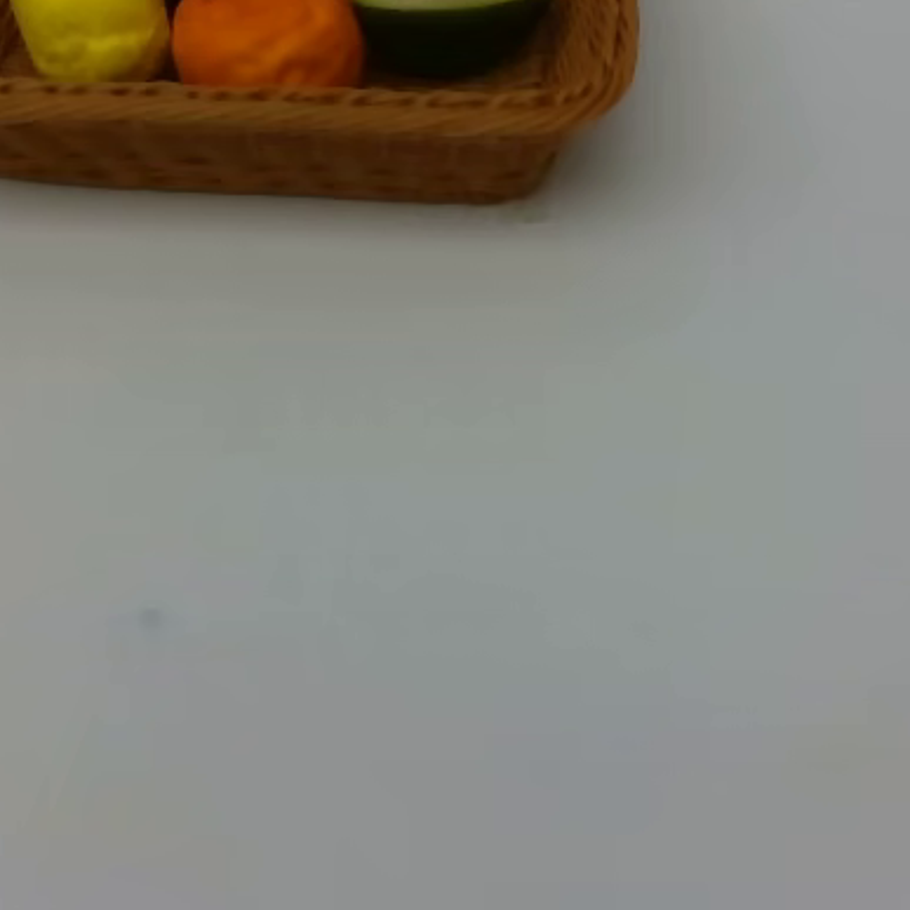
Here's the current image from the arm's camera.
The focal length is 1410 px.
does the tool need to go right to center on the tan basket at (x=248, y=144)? no
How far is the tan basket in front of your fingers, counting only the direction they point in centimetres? 42.1 cm
